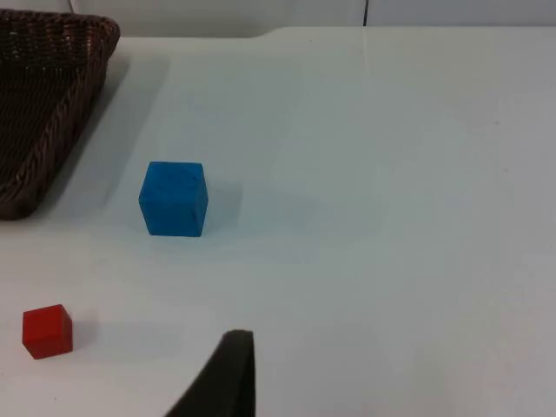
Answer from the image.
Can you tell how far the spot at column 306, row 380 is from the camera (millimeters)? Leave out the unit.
406
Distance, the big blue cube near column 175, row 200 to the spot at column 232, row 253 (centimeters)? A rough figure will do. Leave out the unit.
7
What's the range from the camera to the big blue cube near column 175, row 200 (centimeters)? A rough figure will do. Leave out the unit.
46
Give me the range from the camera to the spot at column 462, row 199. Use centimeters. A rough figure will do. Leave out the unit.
53
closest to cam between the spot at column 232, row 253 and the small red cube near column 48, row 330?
small red cube near column 48, row 330
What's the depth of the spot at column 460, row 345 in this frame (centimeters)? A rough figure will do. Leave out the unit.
42
